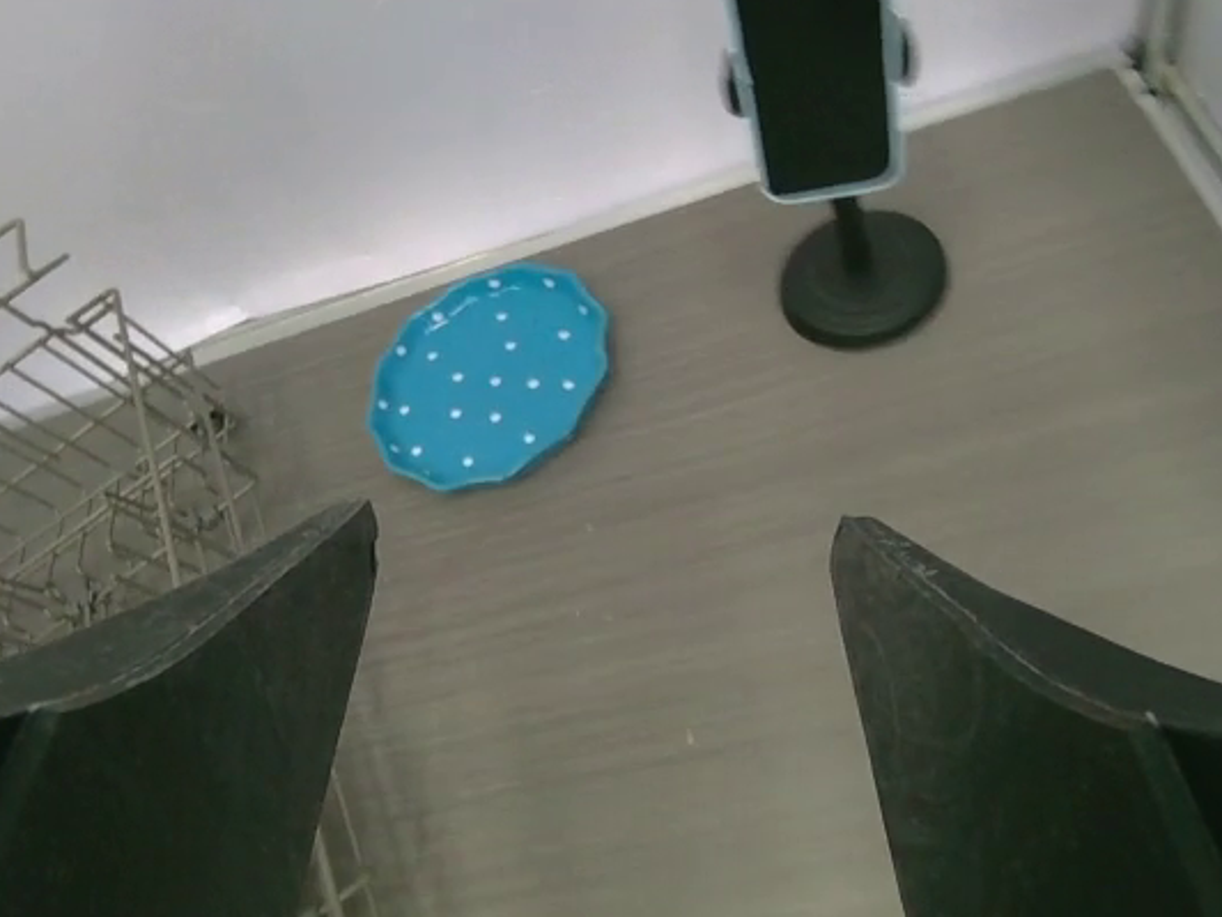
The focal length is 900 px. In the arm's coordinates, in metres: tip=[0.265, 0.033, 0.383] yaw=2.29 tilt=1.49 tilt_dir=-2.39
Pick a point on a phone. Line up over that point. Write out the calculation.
Phone: pixel (814, 28)
Where the gripper would land: (888, 873)
Offset right in the image ≈ 0.049 m, after correcting for the viewing angle (in raw pixels, the point is left of the landing spot)
Offset up in the image ≈ 0.317 m
Image right, in the arm's axes = (cos(yaw), sin(yaw)) = (cos(2.29), sin(2.29)) = (-0.659, 0.752)
Image up, in the arm's axes = (-sin(yaw), cos(yaw)) = (-0.752, -0.659)
Move = offset right × image right + offset up × image up = 0.049 × (-0.659, 0.752) + 0.317 × (-0.752, -0.659) = (-0.271, -0.172) m
New position = tip + move = (0.265, 0.033) + (-0.271, -0.172) = (-0.006, -0.139) m
Length of the move = √((-0.271)² + (-0.172)²) = 0.321 m
Lined up to begin with (within 0.02 m)? 0.321 ≥ 0.02, so no
